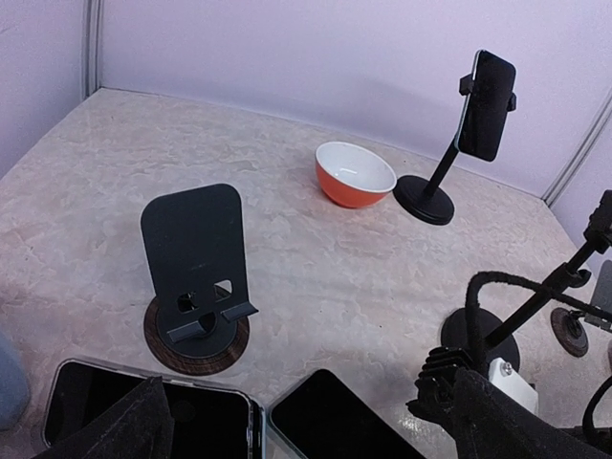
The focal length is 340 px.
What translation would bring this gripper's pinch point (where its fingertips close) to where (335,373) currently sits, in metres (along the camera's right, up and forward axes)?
(0.024, -0.077, 0.189)

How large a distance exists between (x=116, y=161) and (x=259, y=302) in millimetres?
285

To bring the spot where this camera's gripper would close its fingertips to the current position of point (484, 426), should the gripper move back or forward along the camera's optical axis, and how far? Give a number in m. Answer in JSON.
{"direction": "back", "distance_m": 0.022}

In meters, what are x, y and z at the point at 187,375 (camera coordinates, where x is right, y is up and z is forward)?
(-0.096, -0.117, 0.243)

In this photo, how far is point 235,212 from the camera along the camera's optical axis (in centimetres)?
21.8

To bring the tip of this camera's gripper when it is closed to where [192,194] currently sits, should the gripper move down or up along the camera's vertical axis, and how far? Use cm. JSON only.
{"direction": "up", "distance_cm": 7.2}

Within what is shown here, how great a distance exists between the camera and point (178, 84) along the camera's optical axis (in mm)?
593

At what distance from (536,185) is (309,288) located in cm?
78.4

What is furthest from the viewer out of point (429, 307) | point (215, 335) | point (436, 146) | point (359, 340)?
point (436, 146)

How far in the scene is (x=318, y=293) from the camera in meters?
0.346

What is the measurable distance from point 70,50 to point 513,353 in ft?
2.759

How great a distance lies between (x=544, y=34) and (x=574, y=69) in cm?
13.2

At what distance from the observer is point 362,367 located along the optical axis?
0.965ft

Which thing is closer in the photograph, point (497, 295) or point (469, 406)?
point (469, 406)

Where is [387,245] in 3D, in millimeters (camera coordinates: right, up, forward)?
(106, -20, 436)

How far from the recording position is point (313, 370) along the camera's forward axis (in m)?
0.280

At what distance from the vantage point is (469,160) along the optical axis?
2.416 feet

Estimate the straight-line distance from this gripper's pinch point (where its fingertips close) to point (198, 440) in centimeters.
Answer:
15.4

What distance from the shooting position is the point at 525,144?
27.44 inches

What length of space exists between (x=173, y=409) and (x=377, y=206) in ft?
1.273

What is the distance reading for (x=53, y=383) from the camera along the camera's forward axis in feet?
0.588

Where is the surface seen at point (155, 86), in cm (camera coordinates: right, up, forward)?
(-30.4, 28.8, 59.0)

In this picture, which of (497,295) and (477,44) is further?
(477,44)

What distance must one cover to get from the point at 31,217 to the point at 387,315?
0.420 metres

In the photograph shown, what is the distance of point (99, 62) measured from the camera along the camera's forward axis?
21.11 inches

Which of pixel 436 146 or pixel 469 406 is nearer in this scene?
pixel 469 406

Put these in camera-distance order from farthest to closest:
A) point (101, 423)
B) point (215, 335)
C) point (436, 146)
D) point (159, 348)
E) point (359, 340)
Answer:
point (436, 146) > point (359, 340) > point (215, 335) > point (159, 348) > point (101, 423)
